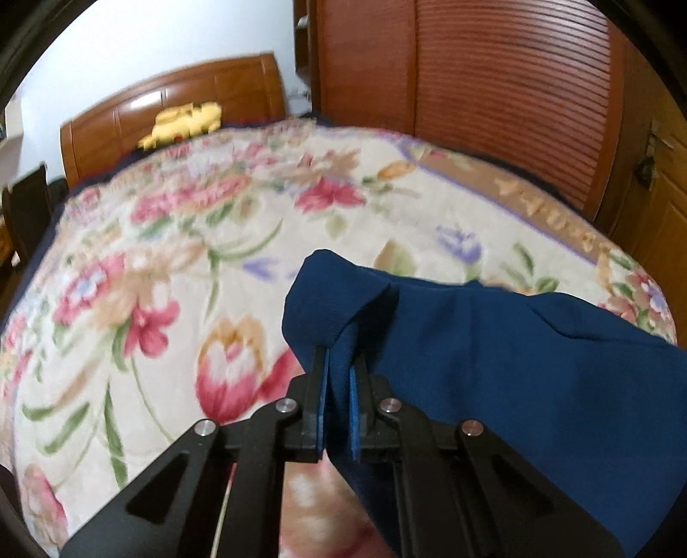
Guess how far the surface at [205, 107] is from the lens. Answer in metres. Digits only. 1.016
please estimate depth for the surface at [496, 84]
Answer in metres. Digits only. 0.474
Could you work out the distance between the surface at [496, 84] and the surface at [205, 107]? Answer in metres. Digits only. 1.320
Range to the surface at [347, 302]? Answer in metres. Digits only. 0.120
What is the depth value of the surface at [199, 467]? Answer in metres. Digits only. 0.046
